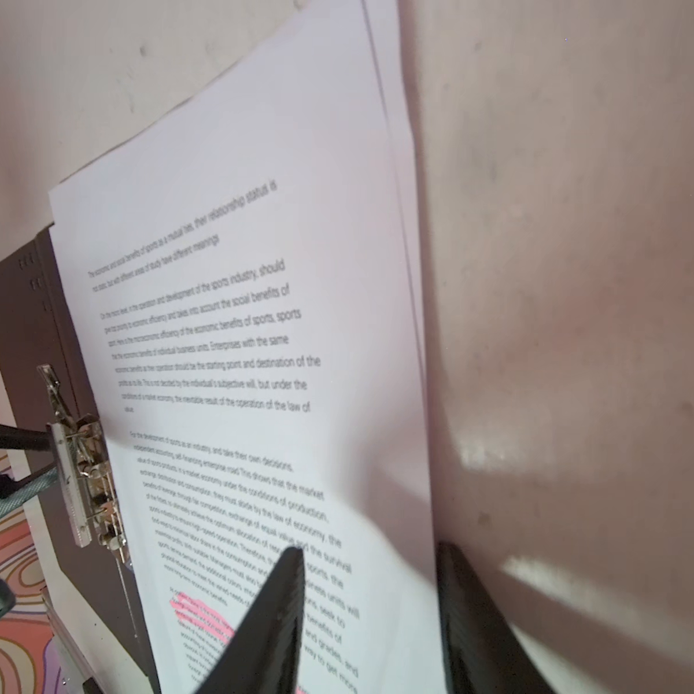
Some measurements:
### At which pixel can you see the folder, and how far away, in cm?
[10, 313], 33 cm

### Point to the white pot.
Not in the image.

